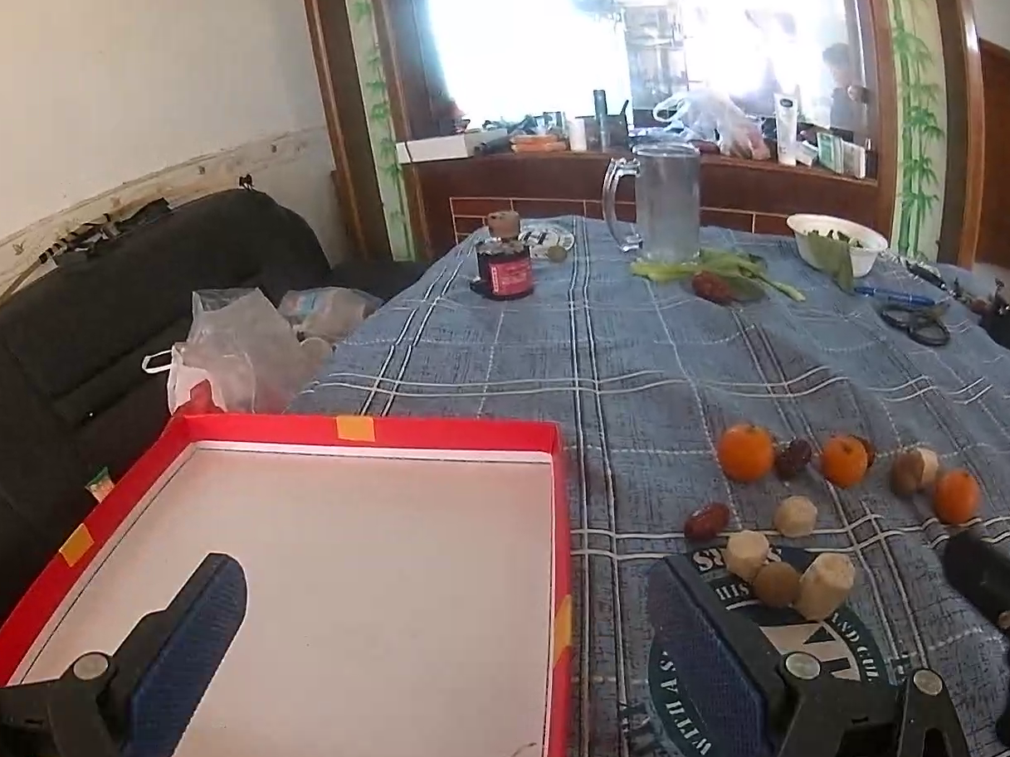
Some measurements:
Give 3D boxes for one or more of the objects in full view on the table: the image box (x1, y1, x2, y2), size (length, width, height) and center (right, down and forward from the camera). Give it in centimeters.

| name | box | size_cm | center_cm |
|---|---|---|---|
| beige cylindrical food piece | [793, 552, 856, 622] | [3.0, 2.0, 2.2] | [15.2, 9.4, 19.2] |

